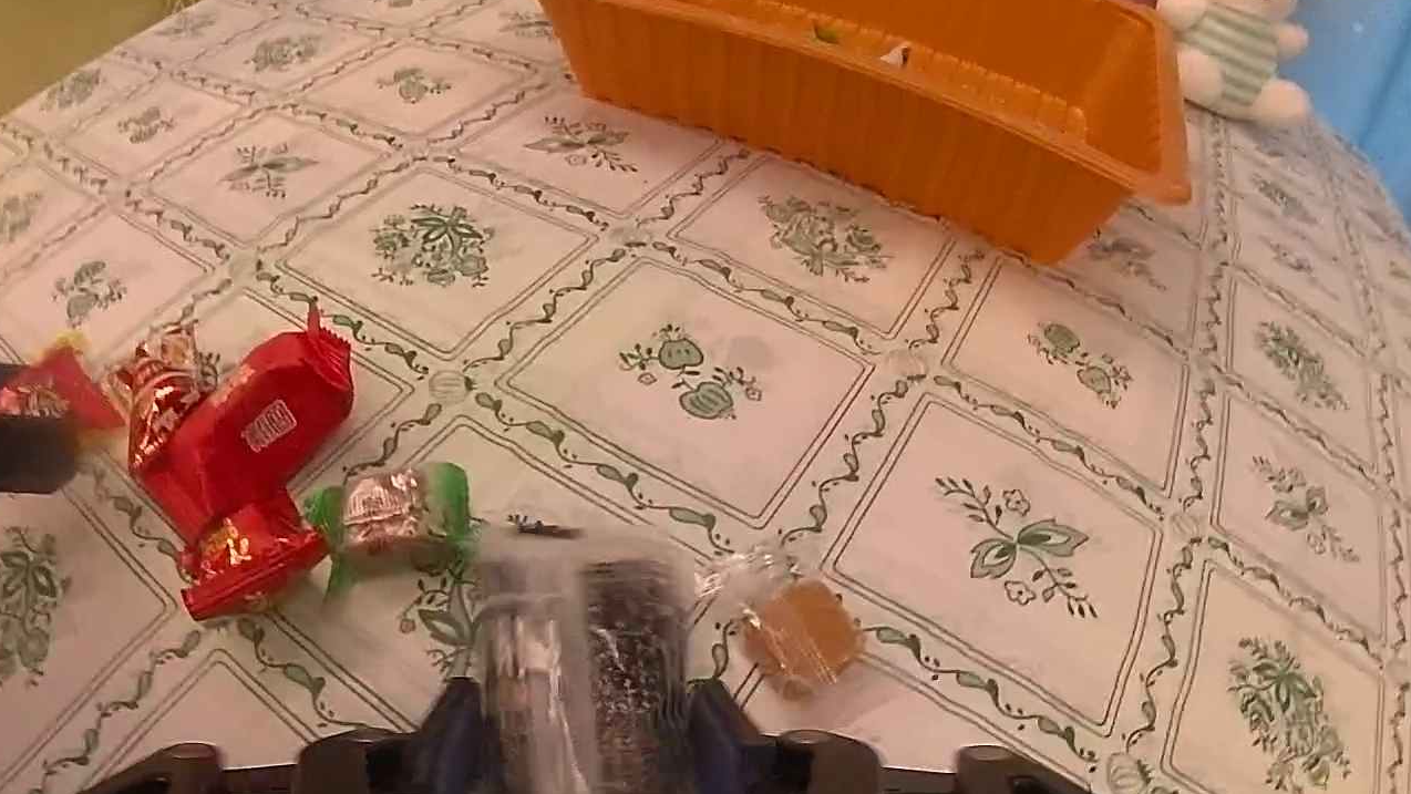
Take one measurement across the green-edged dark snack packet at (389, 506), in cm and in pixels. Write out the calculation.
Actual size ≈ 2.3 cm
Opposite edges: (378, 471), (407, 565)
Size in pixels = √((407 - 378)² + (565 - 471)²) = 98 px
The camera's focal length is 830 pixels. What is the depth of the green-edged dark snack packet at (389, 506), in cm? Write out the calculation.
Depth = focal length · actual size / size in pixels = 830 · 2.3 / 98 = 19.5 cm
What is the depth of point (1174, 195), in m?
0.196
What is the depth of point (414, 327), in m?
0.241
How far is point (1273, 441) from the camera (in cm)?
21.6
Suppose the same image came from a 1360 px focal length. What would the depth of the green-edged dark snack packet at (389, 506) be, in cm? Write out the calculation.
Depth = focal length · actual size / size in pixels = 1360 · 2.3 / 98 = 31.9 cm
